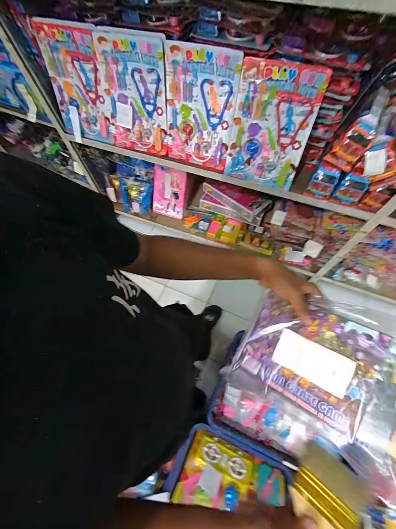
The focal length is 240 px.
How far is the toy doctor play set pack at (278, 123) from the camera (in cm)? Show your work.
Endpoints: (287, 60), (266, 186)
Real size ~ 47.4 cm
Size in pixels = sqrt((287 - 266)**2 + (186 - 60)**2) = 128 px
Depth = focal length * real size / size in pixels = 240 * 47.4 / 128 = 88.9 cm
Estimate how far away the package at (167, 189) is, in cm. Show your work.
Endpoints: (171, 168), (168, 217)
Real size ~ 32.1 cm
Size in pixels = sqrt((171 - 168)**2 + (217 - 168)**2) = 49 px
Depth = focal length * real size / size in pixels = 240 * 32.1 / 49 = 157.2 cm
